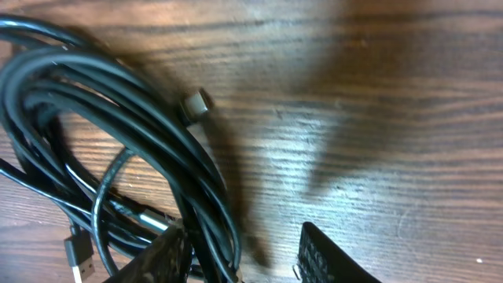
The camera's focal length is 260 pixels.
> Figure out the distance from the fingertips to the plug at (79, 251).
About 15.0 centimeters.
